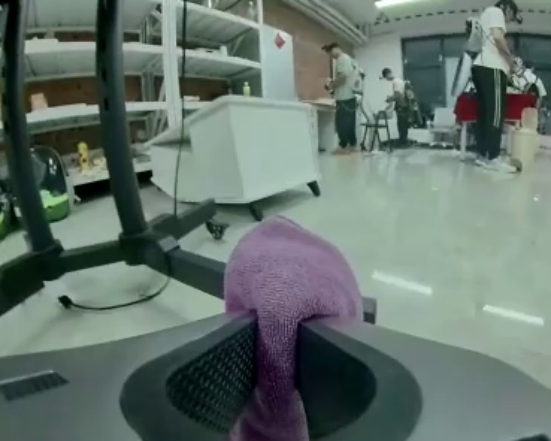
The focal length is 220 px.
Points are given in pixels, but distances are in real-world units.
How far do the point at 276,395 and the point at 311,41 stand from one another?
4.82m

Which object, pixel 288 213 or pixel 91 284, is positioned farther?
pixel 288 213

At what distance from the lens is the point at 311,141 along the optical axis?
3.317 feet

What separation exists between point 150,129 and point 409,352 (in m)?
2.44

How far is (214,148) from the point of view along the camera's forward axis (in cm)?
80.1

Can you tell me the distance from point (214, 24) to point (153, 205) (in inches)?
76.55

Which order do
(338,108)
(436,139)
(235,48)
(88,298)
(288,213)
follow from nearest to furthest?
(88,298)
(288,213)
(235,48)
(338,108)
(436,139)

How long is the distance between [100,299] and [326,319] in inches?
21.04

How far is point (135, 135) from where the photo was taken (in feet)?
6.29

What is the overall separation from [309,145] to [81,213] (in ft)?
4.31

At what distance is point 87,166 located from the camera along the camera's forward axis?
1349 millimetres

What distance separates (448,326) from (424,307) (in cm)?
5.7

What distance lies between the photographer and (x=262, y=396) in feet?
0.34

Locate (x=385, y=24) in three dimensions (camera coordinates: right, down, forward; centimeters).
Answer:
(256.6, -448.5, 380.9)

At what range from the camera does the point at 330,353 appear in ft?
0.26

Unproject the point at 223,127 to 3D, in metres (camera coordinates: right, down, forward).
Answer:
(-0.182, -0.317, 0.730)

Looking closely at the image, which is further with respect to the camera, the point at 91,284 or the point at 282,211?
the point at 282,211

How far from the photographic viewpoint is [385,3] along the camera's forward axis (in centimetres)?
261.8

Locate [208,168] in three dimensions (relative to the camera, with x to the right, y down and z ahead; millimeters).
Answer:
(-268, -205, 863)

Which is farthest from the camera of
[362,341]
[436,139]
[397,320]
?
[436,139]

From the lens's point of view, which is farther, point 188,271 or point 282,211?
point 282,211

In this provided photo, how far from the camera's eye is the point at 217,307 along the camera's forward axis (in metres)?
0.41

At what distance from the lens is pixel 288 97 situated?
248.3 cm
